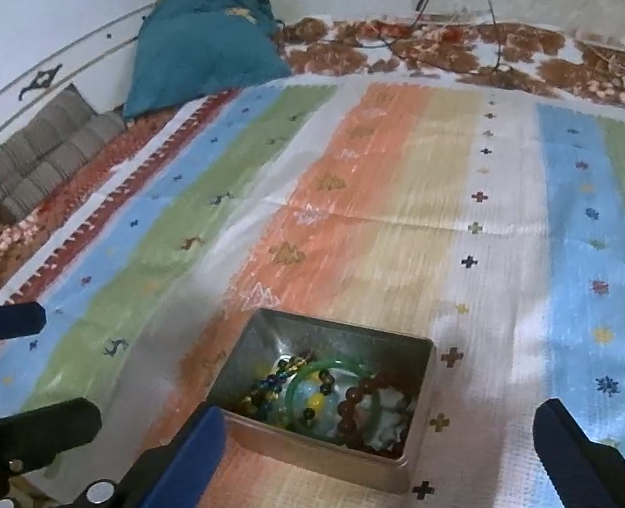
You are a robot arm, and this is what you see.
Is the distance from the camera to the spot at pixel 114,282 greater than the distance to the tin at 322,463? yes
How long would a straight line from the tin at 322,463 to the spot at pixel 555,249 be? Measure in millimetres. approximately 317mm
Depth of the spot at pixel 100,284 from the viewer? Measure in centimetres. approximately 47.2cm
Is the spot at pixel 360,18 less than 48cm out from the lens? no
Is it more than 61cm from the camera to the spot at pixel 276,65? yes
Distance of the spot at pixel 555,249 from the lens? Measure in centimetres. approximately 37.1cm
